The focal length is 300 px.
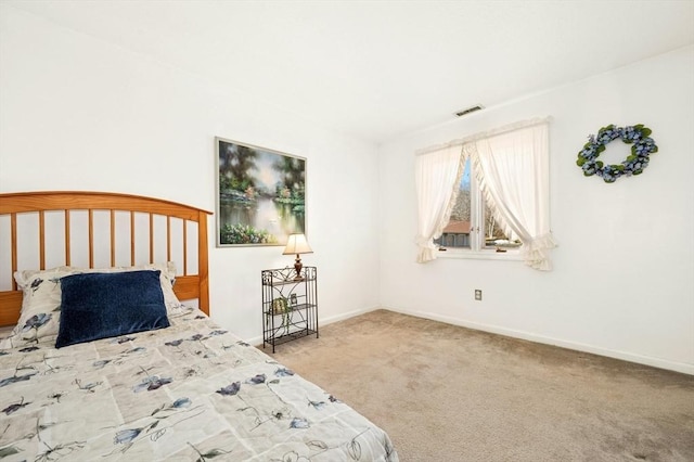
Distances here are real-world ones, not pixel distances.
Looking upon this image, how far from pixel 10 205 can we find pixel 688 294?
4778mm

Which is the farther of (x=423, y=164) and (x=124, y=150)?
(x=423, y=164)

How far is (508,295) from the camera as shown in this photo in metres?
3.24

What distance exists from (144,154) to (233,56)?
1056mm

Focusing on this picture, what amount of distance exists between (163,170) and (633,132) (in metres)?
3.95

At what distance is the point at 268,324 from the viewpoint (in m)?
3.14

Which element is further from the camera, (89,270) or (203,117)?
(203,117)

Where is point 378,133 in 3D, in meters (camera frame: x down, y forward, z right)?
(-1.36, 4.15, 0.45)

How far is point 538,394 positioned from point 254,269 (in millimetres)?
2597

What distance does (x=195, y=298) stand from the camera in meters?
2.52

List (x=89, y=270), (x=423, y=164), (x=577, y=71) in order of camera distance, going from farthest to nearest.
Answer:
(x=423, y=164) → (x=577, y=71) → (x=89, y=270)

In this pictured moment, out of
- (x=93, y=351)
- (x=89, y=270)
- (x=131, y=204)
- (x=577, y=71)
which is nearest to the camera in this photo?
(x=93, y=351)

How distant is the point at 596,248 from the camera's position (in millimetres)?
2723

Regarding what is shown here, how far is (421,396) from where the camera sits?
2049 mm

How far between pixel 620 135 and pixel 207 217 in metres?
3.70

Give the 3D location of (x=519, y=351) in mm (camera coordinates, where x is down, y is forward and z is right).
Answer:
(1132, 2783, 1619)

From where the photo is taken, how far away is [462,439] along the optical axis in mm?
1618

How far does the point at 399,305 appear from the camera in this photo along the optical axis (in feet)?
14.0

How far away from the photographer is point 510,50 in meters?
2.32

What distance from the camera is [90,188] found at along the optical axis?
2131mm

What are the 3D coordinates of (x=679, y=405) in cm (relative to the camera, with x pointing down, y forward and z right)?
(111, 190, 213)

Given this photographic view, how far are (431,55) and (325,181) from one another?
1877mm

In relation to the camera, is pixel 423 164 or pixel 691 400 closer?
pixel 691 400
